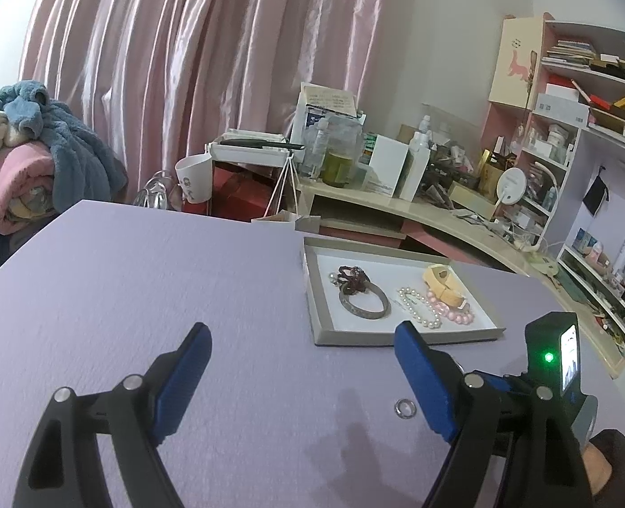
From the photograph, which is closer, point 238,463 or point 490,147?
point 238,463

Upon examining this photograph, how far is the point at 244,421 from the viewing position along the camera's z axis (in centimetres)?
18.8

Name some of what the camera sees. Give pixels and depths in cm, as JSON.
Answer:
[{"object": "tray", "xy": [318, 322], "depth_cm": 27.3}]

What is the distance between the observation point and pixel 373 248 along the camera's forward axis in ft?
1.470

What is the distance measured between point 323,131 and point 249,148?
0.721ft

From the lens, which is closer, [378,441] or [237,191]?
[378,441]

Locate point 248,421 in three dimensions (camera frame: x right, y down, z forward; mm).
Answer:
(-51, 136, 189)

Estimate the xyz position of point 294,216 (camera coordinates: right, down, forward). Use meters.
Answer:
(-0.050, -0.103, 0.756)

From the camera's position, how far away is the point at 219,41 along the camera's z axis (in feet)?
2.471

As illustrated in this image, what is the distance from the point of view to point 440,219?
844 mm

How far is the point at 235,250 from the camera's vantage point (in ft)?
1.300

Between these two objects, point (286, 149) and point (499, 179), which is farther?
point (499, 179)

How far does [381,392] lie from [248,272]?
22.4 centimetres

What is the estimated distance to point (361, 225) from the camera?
853 mm

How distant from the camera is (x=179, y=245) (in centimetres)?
37.0

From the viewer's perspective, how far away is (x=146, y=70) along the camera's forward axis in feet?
2.370

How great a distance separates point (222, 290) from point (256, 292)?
0.041 meters

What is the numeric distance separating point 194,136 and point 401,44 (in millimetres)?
944
